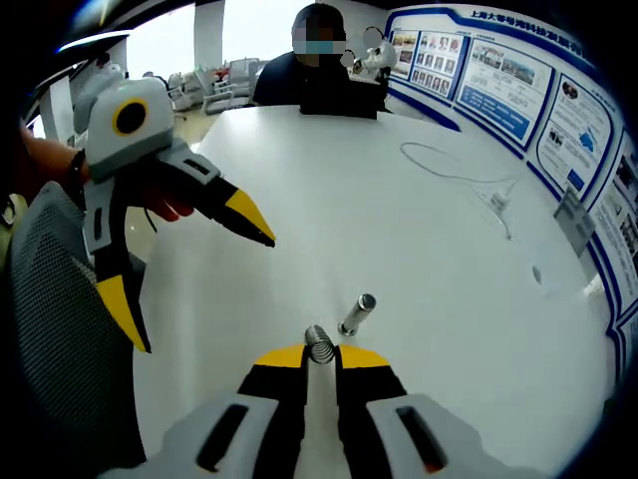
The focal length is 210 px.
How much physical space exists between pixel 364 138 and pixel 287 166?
0.22m

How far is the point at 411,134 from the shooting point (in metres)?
0.51

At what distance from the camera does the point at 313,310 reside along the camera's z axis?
17.6 centimetres

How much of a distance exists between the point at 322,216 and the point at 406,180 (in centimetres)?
18.2

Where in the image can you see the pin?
[356,314]

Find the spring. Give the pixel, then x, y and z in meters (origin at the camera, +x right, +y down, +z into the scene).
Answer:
[319,344], at (-0.002, 0.060, 0.118)

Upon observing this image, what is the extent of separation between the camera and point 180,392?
110 mm

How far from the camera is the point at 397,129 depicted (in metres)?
0.52

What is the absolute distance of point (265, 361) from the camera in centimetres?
7.8

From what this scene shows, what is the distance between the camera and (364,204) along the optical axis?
273mm

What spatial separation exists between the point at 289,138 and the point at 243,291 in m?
0.33

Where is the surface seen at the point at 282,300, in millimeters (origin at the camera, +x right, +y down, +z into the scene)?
(-35, 48, 178)

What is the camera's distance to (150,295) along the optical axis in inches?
6.17

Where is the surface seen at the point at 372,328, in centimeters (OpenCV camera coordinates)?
(4.3, 7.2, 17.0)

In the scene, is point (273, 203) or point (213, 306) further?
point (273, 203)

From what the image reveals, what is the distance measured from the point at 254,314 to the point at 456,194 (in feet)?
1.27

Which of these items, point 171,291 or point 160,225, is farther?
point 160,225

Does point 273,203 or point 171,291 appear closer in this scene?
point 171,291

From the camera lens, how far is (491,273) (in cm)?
22.3
